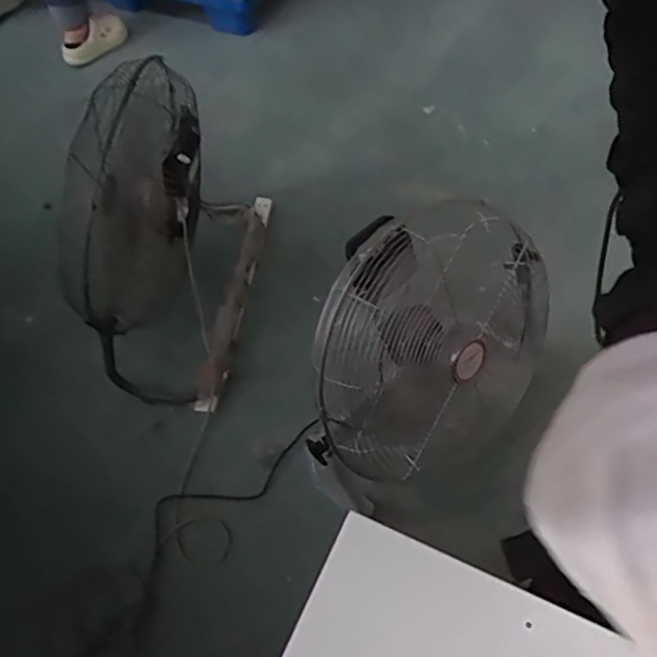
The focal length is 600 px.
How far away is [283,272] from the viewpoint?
1.56 m

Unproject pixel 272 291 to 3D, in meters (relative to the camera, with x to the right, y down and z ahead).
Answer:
(-0.140, -0.093, 1.498)

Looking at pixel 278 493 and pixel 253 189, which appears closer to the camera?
pixel 278 493

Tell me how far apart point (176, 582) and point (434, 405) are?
1.815ft

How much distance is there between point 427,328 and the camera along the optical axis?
1.05 meters

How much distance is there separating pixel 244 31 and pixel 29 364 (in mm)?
1535

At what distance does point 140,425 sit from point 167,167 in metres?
0.56

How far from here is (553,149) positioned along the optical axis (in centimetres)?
160.0

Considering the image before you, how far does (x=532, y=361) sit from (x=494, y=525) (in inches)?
12.08

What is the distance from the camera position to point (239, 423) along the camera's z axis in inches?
48.43

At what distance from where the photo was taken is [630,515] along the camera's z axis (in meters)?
0.18

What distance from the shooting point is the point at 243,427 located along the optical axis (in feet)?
4.01

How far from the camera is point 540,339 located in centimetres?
110.8

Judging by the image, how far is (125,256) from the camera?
43.15 inches

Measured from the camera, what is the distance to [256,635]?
1023mm

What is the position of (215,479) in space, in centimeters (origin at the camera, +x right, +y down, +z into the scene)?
(-21.8, 29.1, 116.3)

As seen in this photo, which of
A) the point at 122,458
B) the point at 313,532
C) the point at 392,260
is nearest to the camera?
the point at 392,260

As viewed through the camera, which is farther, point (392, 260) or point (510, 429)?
point (510, 429)

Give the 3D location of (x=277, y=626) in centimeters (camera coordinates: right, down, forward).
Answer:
(-8.8, 50.9, 102.8)

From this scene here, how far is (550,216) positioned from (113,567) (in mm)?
1264

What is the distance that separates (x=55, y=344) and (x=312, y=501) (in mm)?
648

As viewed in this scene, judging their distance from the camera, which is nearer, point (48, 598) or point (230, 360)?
point (48, 598)

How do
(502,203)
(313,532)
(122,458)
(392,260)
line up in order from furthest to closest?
(502,203) > (122,458) > (313,532) > (392,260)
